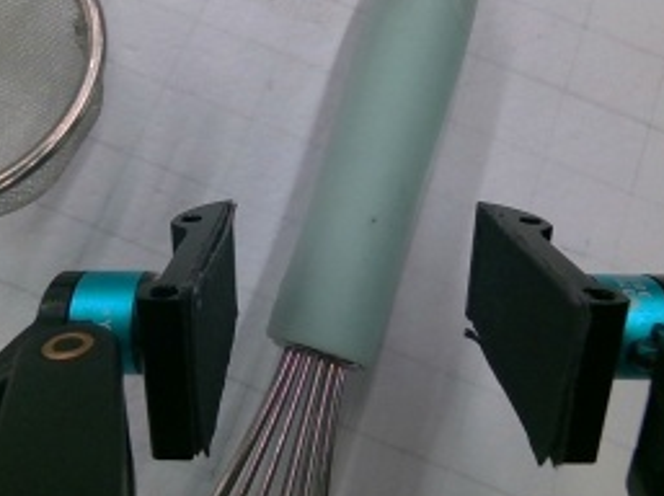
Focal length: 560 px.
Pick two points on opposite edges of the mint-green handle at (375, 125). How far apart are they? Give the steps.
Real size ≈ 2.4 cm
Edge pixels: (334, 114), (436, 142)
Size in the image = sqrt((436 - 334)^2 + (142 - 114)^2) = 106 px
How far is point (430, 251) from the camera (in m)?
0.136
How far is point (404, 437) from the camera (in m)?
0.127
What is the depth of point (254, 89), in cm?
14.2
